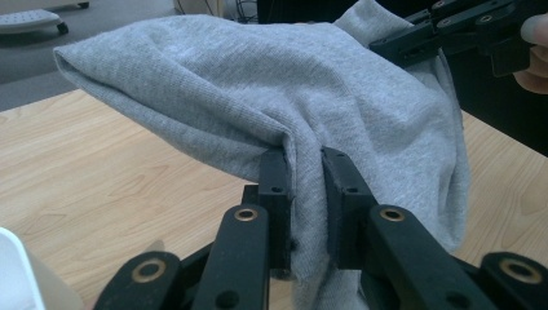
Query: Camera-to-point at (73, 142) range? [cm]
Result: ~31.1 centimeters
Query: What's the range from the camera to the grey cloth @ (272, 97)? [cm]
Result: ~11.9 centimeters
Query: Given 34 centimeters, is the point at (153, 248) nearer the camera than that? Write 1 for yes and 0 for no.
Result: 1
